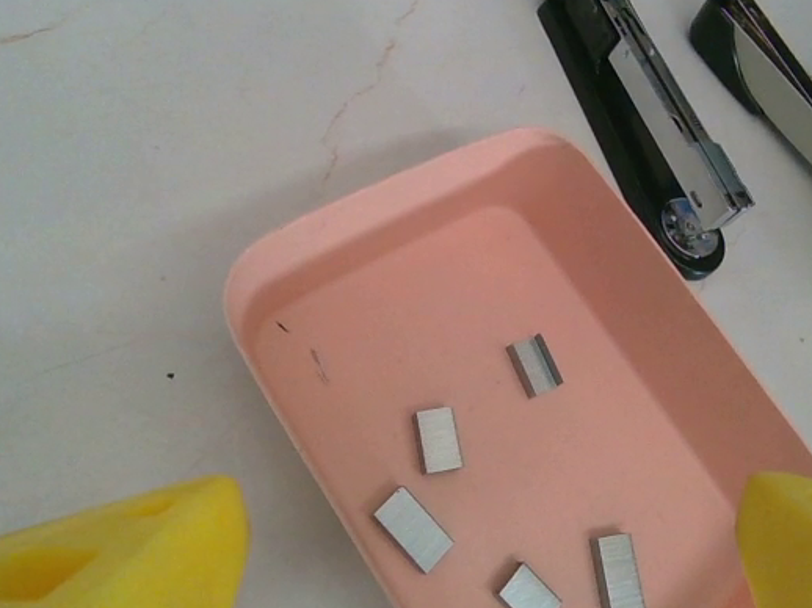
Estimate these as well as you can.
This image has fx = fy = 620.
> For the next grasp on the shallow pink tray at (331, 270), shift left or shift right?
Going by the photo, left.
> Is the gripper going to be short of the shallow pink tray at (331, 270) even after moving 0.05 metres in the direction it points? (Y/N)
Y
